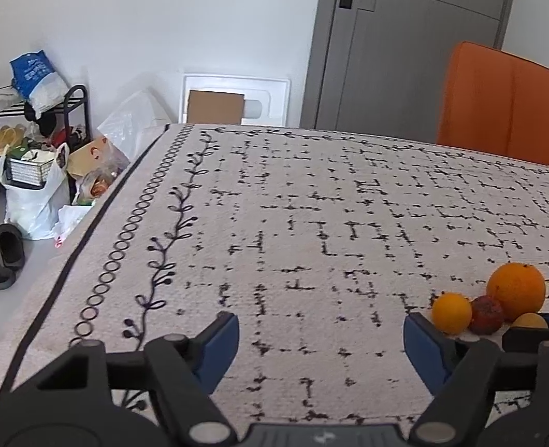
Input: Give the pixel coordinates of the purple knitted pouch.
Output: Purple knitted pouch not found.
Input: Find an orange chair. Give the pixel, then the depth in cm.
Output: (514, 106), 73.6 centimeters
